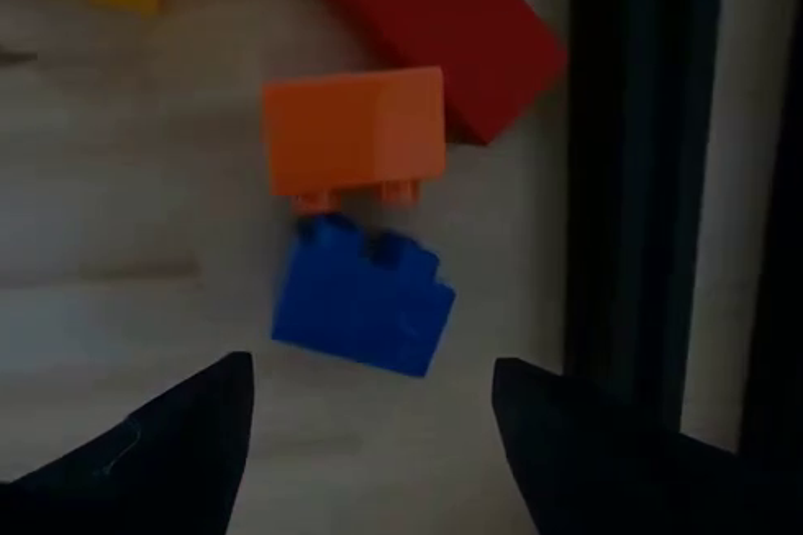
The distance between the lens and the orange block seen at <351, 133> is 4 inches.
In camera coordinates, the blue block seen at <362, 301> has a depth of 4 inches.
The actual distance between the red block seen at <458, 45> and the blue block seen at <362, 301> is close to 2 inches.
